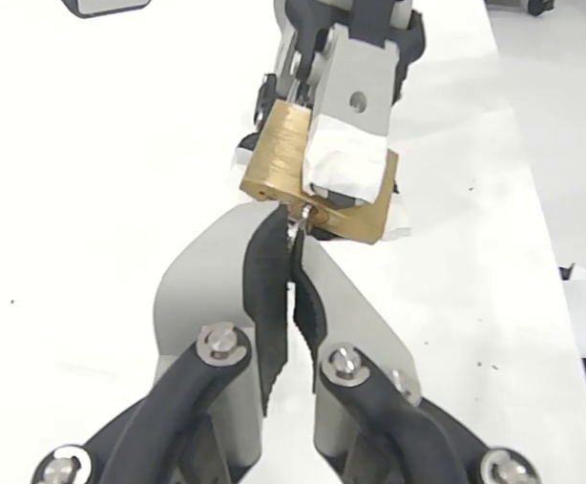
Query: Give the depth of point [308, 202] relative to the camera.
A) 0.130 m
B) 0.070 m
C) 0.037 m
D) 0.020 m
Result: A
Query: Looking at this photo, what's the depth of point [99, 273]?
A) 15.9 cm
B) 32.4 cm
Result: B
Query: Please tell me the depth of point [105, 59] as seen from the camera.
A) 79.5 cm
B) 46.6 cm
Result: B
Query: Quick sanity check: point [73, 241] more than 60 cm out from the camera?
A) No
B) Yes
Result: A
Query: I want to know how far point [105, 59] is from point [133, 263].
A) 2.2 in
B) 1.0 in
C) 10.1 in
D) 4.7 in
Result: C
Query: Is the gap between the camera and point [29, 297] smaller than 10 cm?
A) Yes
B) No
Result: B
